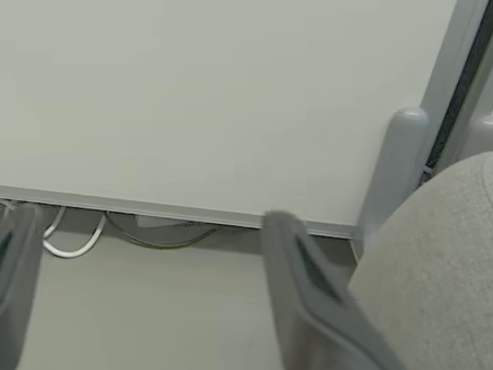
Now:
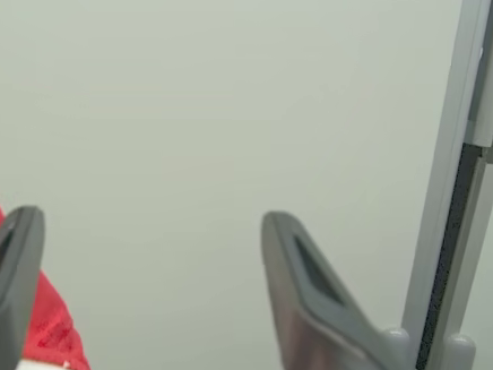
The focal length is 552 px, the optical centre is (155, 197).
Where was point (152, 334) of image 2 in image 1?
[115, 117]
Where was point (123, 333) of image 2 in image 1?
[80, 116]
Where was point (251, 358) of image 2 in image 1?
[234, 145]
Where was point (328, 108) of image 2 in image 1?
out of view
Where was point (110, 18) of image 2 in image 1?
out of view
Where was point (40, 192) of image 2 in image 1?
out of view
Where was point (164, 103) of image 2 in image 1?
out of view
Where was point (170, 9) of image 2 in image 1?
out of view
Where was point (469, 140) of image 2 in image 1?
out of view
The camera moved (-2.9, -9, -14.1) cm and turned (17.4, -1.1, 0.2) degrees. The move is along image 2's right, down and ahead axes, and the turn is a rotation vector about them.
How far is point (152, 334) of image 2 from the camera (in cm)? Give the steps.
Same point in image 1: (115, 117)
Lens distortion: small
With the camera's turn undone = (115, 117) rotated by (-17.4, 1.1, -0.2) degrees = (126, 286)
Disparity in y = 286 - 334 = -48 px
Pixels from centre = 286 - 197 = 89 px
Depth = (focal length × move down - pixels from centre × move ahead) / disparity = (552 × (-9) - 89 × (-14.1)) / (-48) = (-4968 - (-1254.9)) / (-48) = -3713.1 / (-48) = 77.4 cm
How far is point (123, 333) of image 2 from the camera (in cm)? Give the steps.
Same point in image 1: (80, 116)
Lens distortion: small
With the camera's turn undone = (80, 116) rotated by (-17.4, 1.1, -0.2) degrees = (91, 285)
Disparity in y = 285 - 333 = -48 px
Pixels from centre = 285 - 197 = 88 px
Depth = (focal length × move down - pixels from centre × move ahead) / disparity = (552 × (-9) - 88 × (-14.1)) / (-48) = (-4968 - (-1240.8)) / (-48) = -3727.2 / (-48) = 77.6 cm
